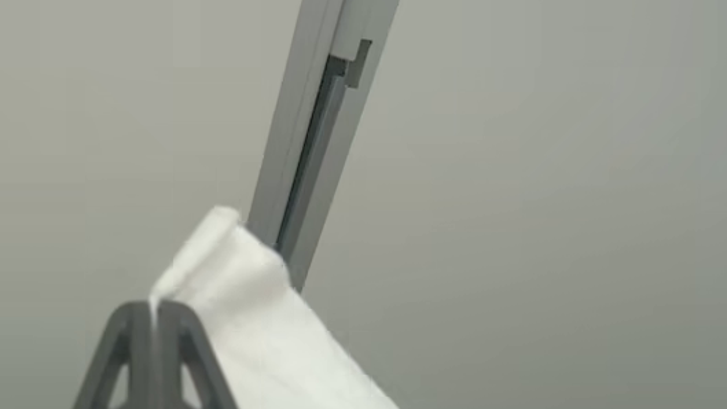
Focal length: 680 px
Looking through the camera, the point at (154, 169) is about 19.0 inches away.
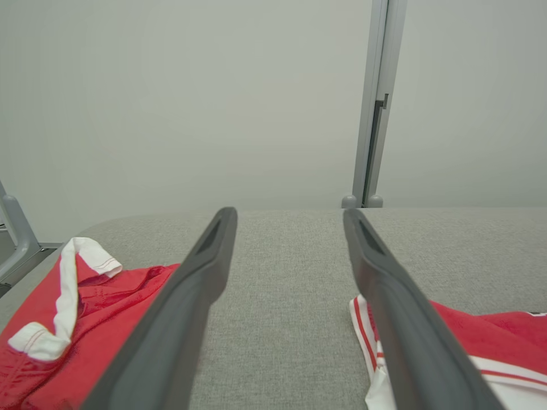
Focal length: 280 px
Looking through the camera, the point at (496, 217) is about 15.6 inches away.
